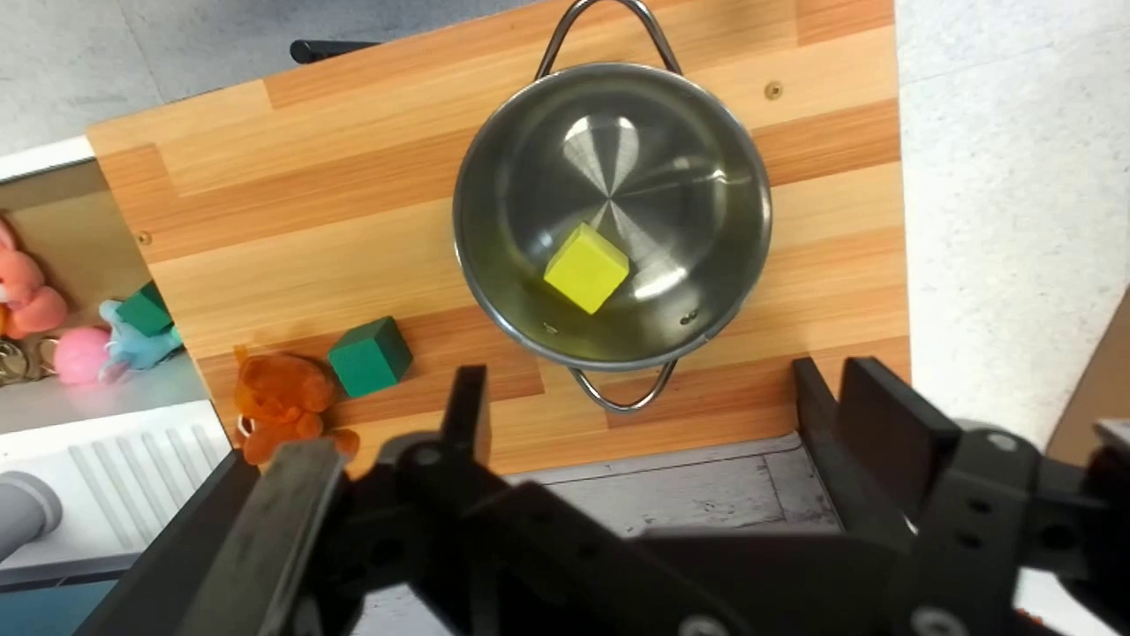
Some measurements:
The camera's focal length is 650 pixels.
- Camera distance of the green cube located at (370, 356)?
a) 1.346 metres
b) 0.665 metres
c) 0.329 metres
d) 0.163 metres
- c
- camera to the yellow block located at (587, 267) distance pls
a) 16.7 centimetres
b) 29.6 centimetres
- b
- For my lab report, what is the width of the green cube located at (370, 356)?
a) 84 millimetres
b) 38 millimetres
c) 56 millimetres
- b
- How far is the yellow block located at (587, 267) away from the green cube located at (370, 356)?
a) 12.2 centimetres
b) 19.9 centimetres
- a
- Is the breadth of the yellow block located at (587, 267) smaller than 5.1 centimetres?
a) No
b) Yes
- b
